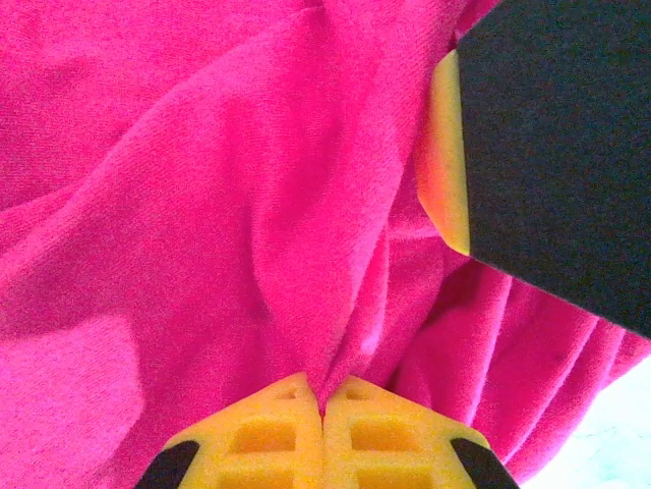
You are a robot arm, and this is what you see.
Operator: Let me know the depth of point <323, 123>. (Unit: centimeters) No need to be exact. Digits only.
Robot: 11
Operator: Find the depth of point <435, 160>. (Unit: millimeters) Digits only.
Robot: 74
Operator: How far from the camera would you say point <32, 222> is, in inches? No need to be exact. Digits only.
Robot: 4
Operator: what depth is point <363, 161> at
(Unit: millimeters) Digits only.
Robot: 82
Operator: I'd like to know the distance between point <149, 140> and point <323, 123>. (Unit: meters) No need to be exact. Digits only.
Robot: 0.04
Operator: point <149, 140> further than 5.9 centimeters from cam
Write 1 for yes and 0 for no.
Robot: 1
